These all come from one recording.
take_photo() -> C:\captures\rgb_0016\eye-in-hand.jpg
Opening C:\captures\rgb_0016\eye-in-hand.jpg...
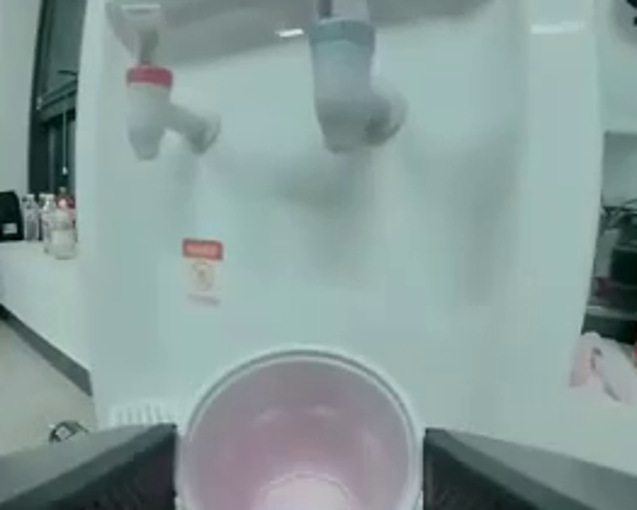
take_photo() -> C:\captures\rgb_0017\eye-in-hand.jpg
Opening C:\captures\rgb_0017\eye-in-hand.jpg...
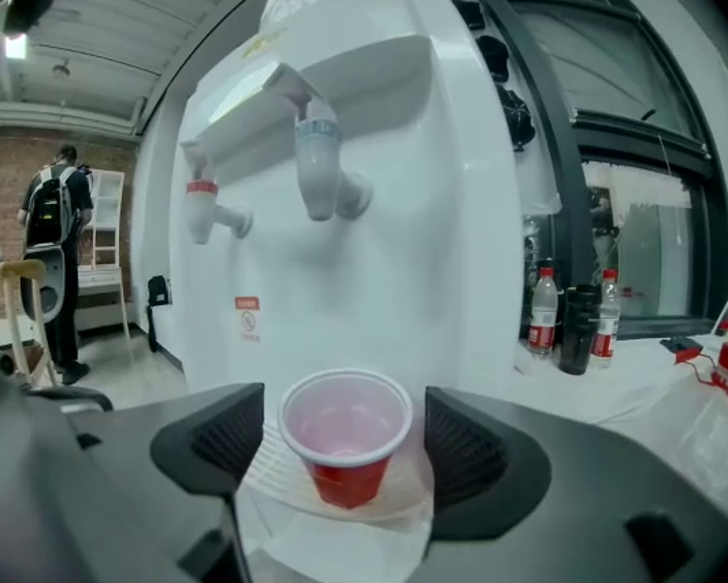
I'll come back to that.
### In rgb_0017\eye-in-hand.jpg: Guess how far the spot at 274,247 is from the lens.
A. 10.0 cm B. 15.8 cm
B

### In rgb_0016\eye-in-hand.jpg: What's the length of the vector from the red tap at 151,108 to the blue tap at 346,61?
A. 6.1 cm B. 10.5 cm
B

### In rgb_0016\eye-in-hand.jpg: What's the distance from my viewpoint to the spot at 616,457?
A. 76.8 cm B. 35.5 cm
B

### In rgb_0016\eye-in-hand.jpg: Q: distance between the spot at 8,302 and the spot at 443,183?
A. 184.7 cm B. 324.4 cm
A

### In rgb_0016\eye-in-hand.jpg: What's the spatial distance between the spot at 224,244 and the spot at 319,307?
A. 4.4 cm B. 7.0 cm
B

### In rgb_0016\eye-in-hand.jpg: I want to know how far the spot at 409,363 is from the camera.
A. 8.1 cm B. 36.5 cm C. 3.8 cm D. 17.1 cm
D

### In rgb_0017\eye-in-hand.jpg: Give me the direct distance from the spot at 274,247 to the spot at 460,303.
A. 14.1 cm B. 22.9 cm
A

